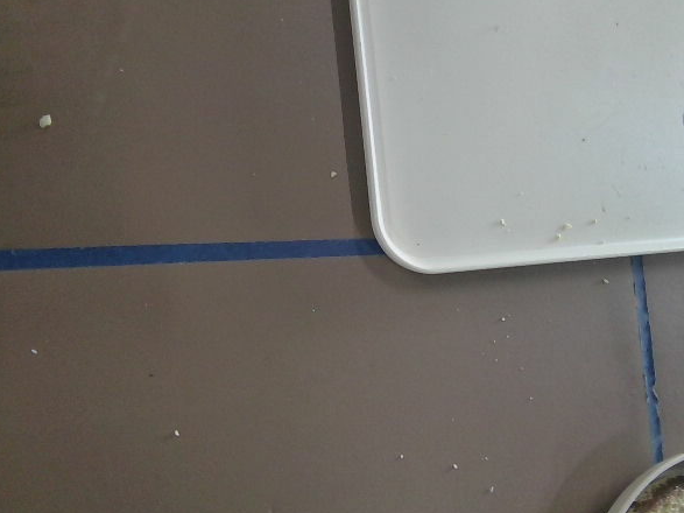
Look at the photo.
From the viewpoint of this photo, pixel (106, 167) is 269 mm away.
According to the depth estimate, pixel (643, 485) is 319 mm from the camera.
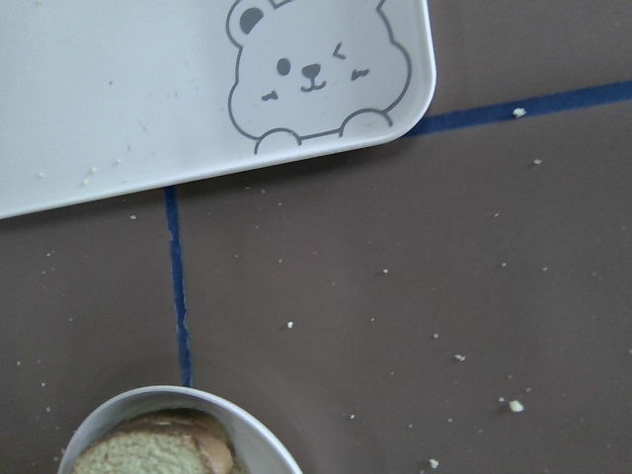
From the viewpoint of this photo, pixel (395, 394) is 271 mm away.
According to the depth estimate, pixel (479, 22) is 252 mm from the camera.
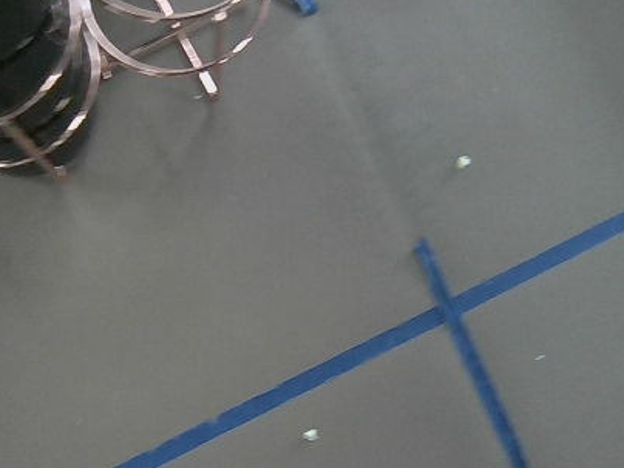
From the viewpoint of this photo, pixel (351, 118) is 389 mm away.
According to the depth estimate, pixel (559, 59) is 410 mm from the camera.
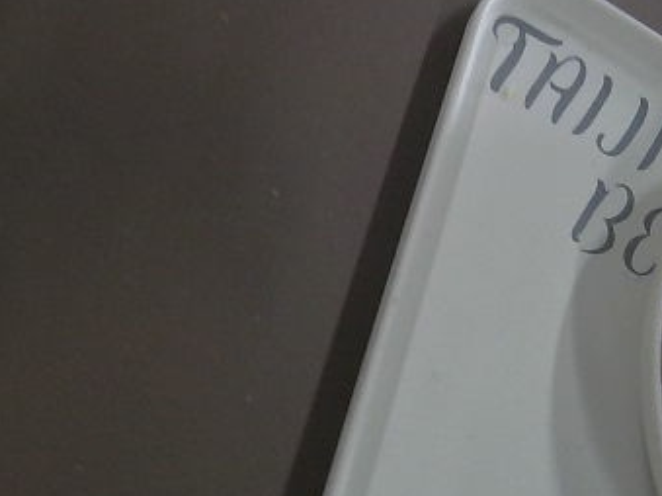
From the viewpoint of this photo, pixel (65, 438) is 233 mm away.
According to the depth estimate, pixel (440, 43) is 298 mm from the camera.
